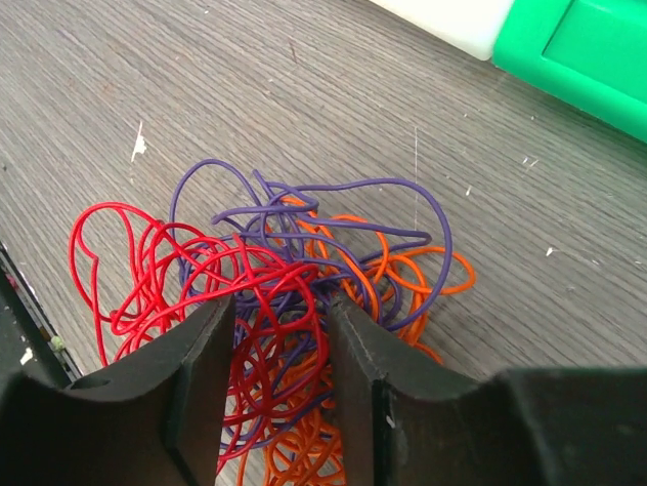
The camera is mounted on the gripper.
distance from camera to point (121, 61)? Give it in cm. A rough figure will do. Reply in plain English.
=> In this image, the depth of point (121, 61) is roughly 25cm.
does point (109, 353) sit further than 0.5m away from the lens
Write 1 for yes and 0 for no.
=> 0
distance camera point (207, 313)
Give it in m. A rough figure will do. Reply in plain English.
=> Point (207, 313) appears at a camera distance of 0.12m.
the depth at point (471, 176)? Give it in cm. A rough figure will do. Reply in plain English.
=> The distance between the lens and point (471, 176) is 17cm.
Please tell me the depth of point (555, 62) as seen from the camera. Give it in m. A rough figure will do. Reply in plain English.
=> Point (555, 62) sits 0.14m from the camera.
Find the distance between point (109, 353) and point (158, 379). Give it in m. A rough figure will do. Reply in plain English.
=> Point (109, 353) and point (158, 379) sit about 0.15m from each other.
